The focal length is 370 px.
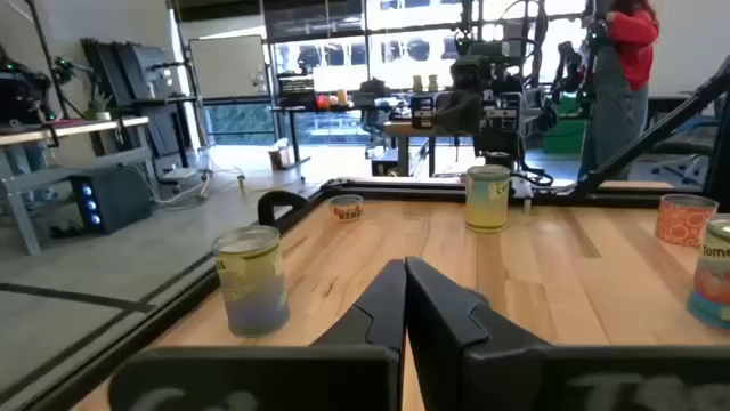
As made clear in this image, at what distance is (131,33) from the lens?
396.9 cm

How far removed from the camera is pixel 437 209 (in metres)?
0.71

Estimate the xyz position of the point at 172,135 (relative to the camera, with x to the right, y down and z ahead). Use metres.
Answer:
(-2.208, -0.834, 4.141)

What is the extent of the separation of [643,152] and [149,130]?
4.24 metres

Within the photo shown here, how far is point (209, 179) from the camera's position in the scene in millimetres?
4123

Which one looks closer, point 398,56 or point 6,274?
point 6,274

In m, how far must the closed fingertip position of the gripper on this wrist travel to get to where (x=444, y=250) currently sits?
0.46

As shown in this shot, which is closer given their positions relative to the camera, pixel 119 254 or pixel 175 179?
pixel 119 254

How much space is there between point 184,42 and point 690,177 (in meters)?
5.53

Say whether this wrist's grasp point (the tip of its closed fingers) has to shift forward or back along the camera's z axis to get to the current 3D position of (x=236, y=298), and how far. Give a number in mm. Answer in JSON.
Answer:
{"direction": "forward", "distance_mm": 262}

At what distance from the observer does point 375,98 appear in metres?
3.70

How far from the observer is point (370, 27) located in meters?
3.86

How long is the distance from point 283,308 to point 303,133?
4.55m

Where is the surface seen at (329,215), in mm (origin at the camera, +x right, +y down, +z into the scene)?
(-77, 11, 718)

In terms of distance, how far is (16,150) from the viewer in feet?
8.65

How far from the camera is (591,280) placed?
0.45 m

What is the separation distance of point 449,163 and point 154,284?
7.716ft

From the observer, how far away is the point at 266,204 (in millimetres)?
722

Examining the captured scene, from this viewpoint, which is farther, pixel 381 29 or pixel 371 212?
pixel 381 29

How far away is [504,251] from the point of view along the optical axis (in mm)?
538

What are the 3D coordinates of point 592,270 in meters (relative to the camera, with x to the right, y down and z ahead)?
(0.288, 0.078, 0.472)

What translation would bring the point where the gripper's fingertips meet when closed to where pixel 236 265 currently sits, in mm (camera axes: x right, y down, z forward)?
(-139, 35, 250)

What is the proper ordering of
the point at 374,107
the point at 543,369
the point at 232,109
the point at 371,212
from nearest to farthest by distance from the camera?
the point at 543,369, the point at 371,212, the point at 374,107, the point at 232,109

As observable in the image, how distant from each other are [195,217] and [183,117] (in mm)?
1676

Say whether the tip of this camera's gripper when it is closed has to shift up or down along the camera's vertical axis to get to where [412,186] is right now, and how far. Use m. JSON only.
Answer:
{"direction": "up", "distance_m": 0.070}

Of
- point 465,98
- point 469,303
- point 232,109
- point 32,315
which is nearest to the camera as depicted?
point 469,303

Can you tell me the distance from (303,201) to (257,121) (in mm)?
4353
